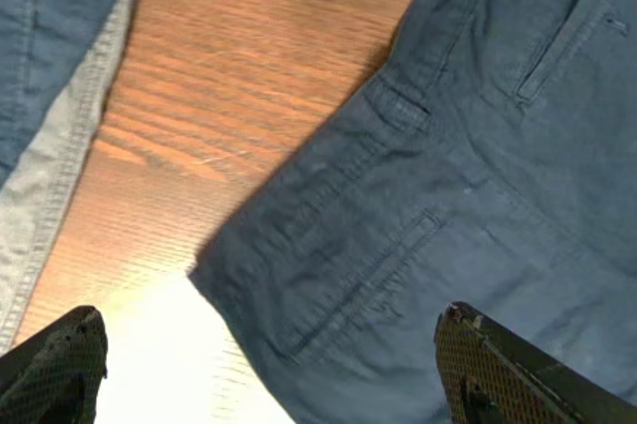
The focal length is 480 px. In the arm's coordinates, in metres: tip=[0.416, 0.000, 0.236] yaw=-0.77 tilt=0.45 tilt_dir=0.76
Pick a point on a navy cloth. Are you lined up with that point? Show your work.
Navy cloth: at (510, 183)
Spot straight below the gripper: (264, 206)
Gap right in the picture ≈ 0.175 m
Gap up in the picture ≈ 0.018 m
Picture right, in the arm's axes = (cos(yaw), sin(yaw)) = (cos(-0.77), sin(-0.77)) = (0.718, -0.696)
Picture up, in the arm's axes = (-sin(yaw), cos(yaw)) = (0.696, 0.718)
Move = gap right × picture right + gap up × picture up = 0.175 × (0.718, -0.696) + 0.018 × (0.696, 0.718) = (0.138, -0.109) m
New position = tip + move = (0.416, 0.000) + (0.138, -0.109) = (0.554, -0.109) m
Length of the move = √(0.138² + (-0.109)²) = 0.176 m
Lined up (within 0.02 m)? 0.176 ≥ 0.02, so no
